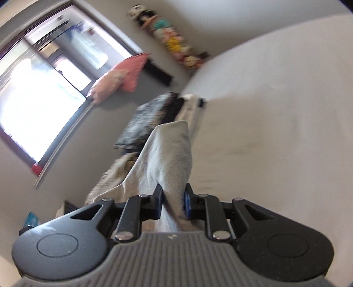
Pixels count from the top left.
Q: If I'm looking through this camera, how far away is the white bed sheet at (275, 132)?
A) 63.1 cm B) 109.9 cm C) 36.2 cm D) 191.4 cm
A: C)
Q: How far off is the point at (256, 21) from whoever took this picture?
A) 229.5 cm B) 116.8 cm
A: B)
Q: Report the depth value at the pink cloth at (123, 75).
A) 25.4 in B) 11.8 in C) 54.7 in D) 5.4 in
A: C)
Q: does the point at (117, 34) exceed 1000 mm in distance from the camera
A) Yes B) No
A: A)
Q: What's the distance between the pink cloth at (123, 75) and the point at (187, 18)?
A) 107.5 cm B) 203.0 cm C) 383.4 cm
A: A)
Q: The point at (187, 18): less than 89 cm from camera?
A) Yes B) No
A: B)
